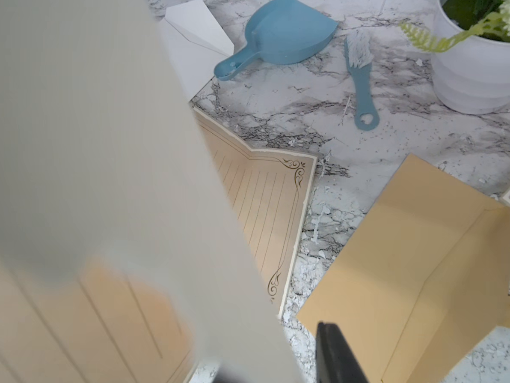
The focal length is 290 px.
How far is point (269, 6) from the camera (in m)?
0.498
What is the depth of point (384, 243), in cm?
31.0
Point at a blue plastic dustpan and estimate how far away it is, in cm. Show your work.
Location: (288, 31)
Opposite edges: (216, 66), (321, 13)
Size in pixels = sqrt((321 - 216)^2 + (66 - 13)^2) = 118 px
Real size: about 19.3 cm
Distance from the camera = focal length * real size / size in pixels = 290 * 19.3 / 118 = 47.4 cm
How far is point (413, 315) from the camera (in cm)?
27.7
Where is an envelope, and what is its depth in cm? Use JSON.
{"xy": [413, 288], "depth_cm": 28.6}
